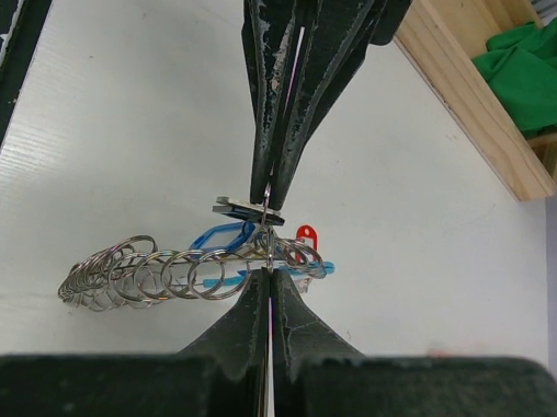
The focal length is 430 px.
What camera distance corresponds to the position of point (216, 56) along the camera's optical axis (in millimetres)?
364

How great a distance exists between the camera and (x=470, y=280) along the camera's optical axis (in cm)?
51.7

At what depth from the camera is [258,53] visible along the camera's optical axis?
12.9 cm

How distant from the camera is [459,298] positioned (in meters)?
0.500

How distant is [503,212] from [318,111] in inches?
21.35

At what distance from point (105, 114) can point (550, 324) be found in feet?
2.127

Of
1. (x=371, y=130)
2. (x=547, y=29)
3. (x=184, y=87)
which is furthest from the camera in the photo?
(x=547, y=29)

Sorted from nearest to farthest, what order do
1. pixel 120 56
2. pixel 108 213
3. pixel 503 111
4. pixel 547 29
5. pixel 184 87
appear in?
pixel 108 213, pixel 120 56, pixel 184 87, pixel 503 111, pixel 547 29

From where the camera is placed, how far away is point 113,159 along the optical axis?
300mm

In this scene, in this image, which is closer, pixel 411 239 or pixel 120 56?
pixel 120 56

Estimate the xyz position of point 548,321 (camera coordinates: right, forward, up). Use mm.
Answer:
(395, 613, -165)

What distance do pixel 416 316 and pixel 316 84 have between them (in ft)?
1.247

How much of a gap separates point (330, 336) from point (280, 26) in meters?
0.087

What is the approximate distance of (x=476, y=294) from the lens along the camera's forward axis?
52.0 cm

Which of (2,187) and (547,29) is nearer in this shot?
(2,187)

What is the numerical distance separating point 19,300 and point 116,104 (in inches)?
5.79

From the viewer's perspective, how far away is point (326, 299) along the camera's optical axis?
38.5cm

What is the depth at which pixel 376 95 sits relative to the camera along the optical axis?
1.558 feet

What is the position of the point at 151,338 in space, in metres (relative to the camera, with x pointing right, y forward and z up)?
(-0.088, 0.292, -0.090)

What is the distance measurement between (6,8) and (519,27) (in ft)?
2.066

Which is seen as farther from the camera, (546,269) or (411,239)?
(546,269)

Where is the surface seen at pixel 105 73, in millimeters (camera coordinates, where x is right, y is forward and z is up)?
(-123, 308, 96)

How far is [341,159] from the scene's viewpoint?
427 mm
